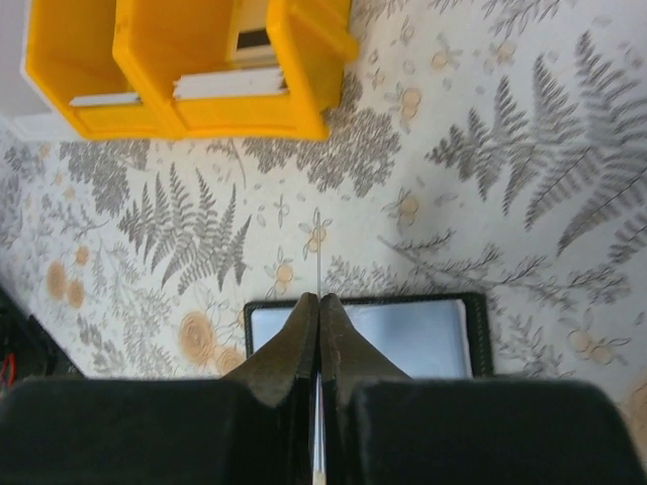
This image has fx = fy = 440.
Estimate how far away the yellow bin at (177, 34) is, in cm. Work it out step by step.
Actual span ≈ 13.4 cm
Opposite edges: (121, 69), (343, 69)
Apparent span = 343 − 121 = 222 px
Distance = focal length × actual span / apparent span = 440 × 13.4 / 222 = 26.6 cm
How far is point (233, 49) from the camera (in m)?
0.308
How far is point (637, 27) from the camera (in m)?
0.188
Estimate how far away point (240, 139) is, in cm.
31.2
